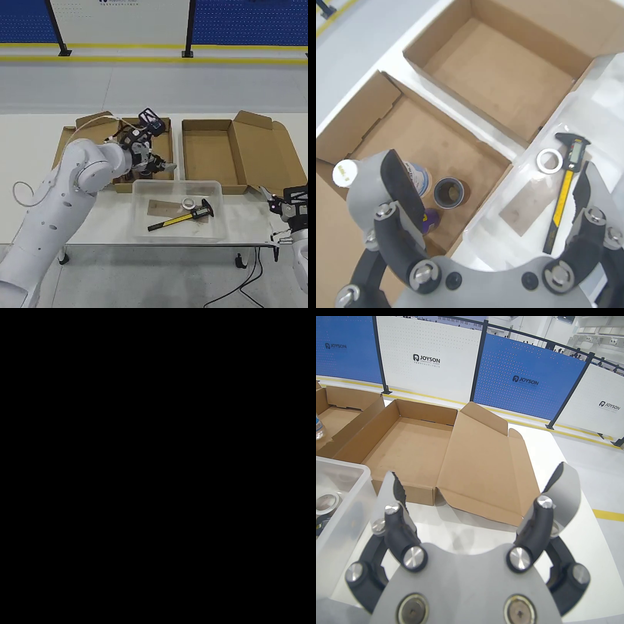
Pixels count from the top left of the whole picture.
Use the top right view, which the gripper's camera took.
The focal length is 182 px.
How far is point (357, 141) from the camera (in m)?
0.375
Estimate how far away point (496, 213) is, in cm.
34.8
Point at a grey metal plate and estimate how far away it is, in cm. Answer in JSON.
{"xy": [527, 210], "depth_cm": 34.8}
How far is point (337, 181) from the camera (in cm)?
18.5
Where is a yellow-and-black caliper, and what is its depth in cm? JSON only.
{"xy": [563, 191], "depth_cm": 34.4}
